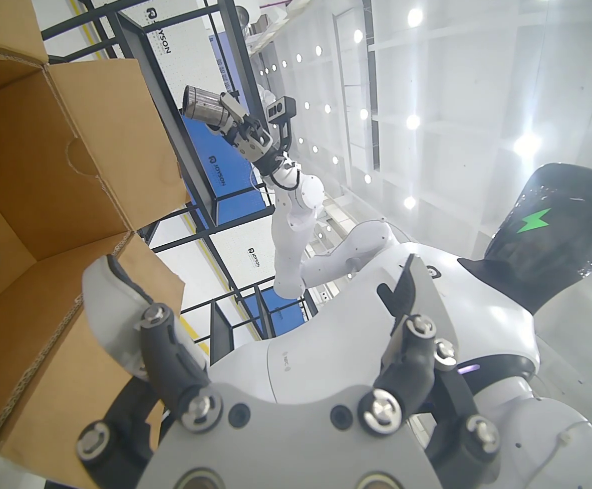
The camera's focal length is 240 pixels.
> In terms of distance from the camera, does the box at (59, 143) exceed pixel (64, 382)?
yes
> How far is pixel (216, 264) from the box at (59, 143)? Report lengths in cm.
~323.8 cm
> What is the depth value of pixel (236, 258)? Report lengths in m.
~3.539 m
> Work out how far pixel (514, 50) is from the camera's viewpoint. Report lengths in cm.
~260.7 cm
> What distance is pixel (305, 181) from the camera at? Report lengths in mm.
~526 mm
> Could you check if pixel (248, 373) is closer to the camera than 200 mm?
no
